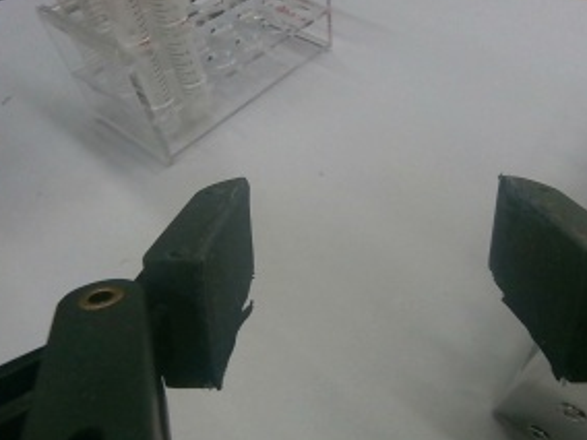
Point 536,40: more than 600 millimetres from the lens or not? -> no
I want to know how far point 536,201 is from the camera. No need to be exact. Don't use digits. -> eighty-five millimetres
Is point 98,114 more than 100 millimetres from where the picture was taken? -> yes
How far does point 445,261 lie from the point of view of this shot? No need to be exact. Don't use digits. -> two hundred twelve millimetres
